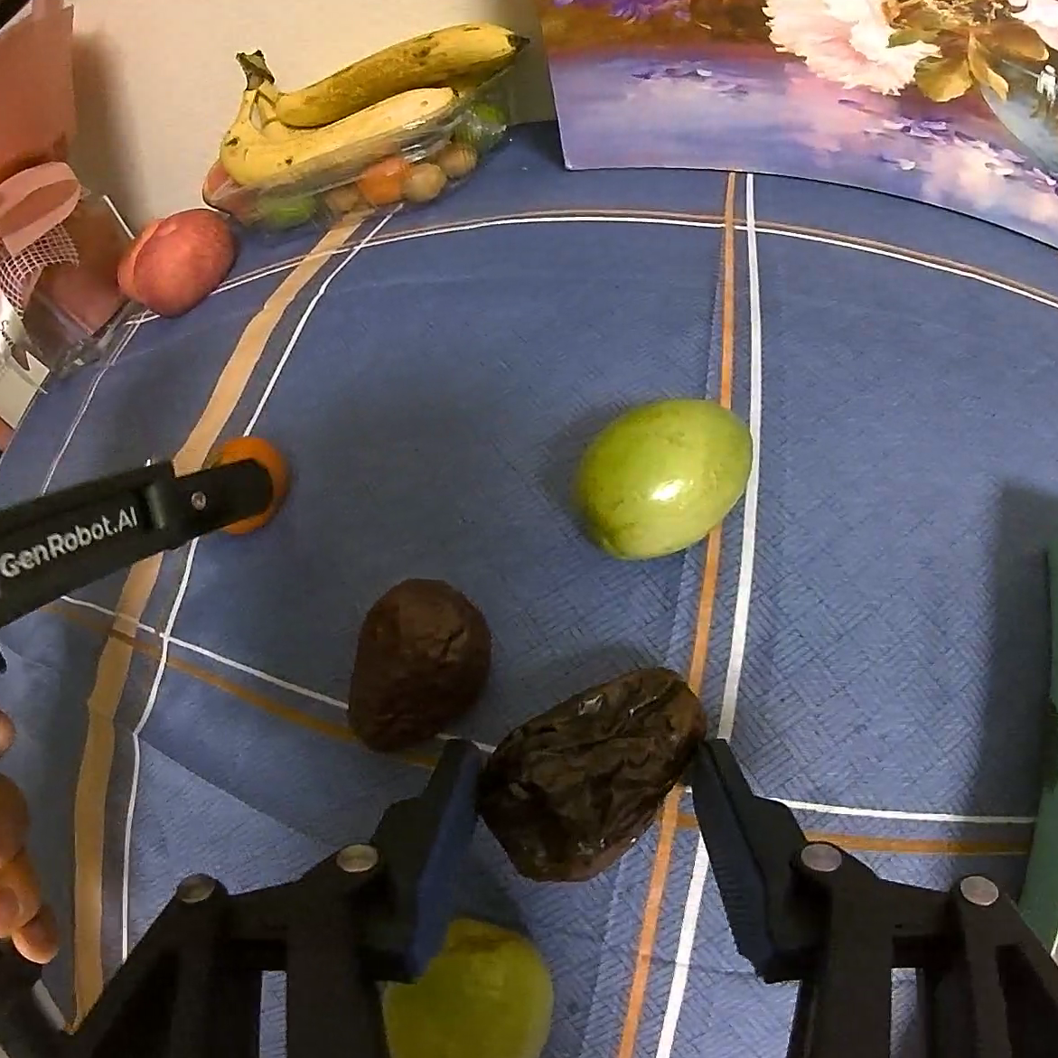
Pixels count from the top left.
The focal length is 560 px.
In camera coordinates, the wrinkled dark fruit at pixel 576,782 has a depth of 4.2 inches.
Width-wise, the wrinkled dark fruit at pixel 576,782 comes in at 1.3 inches.
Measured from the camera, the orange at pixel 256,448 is 6.6 inches away.
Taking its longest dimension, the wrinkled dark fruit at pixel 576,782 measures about 2.1 inches.
